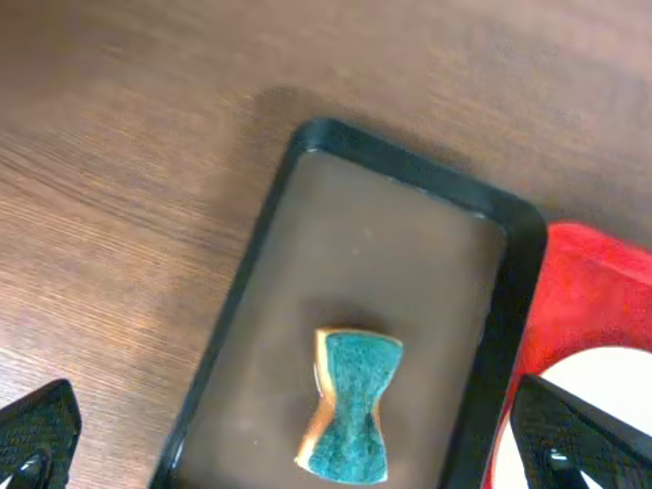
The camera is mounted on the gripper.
Prompt: From the camera, how far is the sponge at pixel (341, 454)? Roughly is fine.
Response: 27 centimeters

Prompt: what sideways move puts the gripper in line with the sponge at pixel (341, 454)? Roughly is fine.
Response: 3 centimeters right

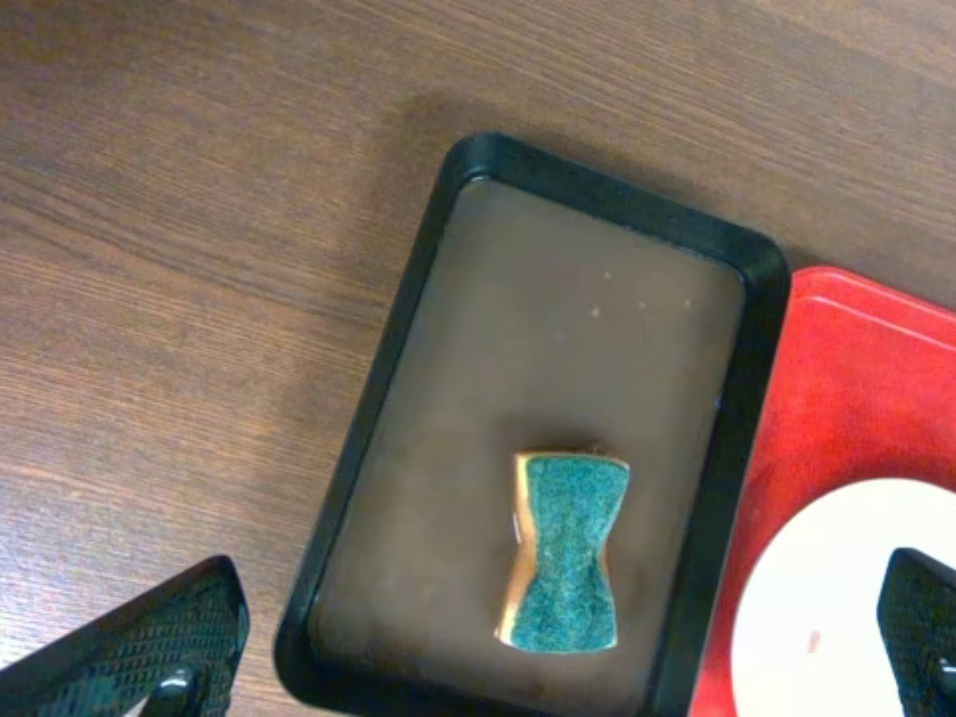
Prompt: From the camera, how far is the sponge at pixel (572, 484)? Roughly is fine.
Response: 31 centimeters

